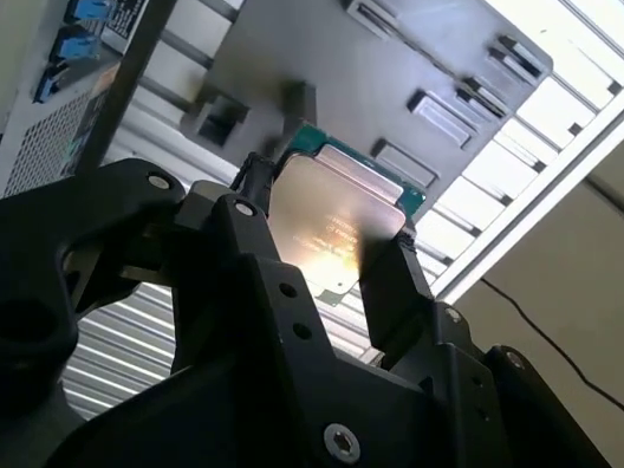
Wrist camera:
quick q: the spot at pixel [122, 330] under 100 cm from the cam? yes
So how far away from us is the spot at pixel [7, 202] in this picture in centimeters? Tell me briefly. 7.8 cm from the camera.
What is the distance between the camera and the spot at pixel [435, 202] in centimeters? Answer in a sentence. It's 41.2 cm away.
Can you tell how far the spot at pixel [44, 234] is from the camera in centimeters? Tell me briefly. 7.6 cm, roughly.
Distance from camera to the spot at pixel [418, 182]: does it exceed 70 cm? no
